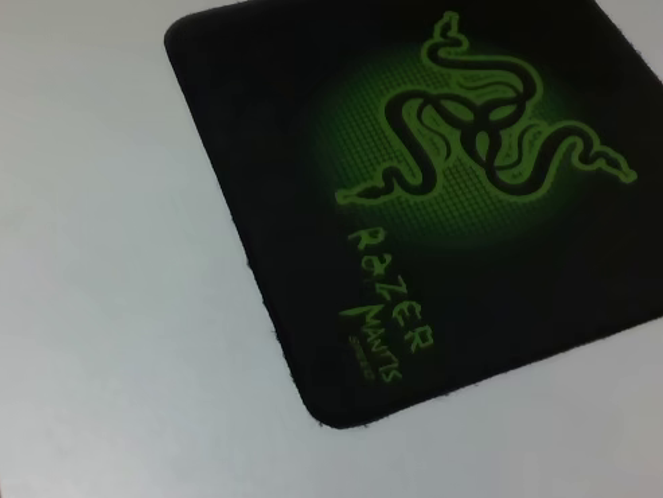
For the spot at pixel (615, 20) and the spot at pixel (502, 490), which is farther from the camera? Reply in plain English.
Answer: My answer is the spot at pixel (615, 20).
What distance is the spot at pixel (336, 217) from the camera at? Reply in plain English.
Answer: Depth: 42.3 cm.
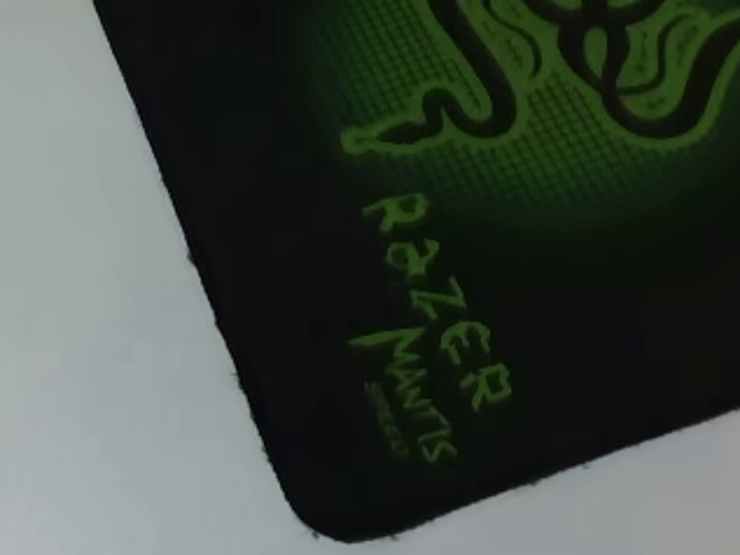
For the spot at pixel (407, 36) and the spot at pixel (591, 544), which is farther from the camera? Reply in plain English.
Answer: My answer is the spot at pixel (407, 36).
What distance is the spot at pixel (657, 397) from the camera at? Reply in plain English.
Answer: Depth: 38.6 cm.
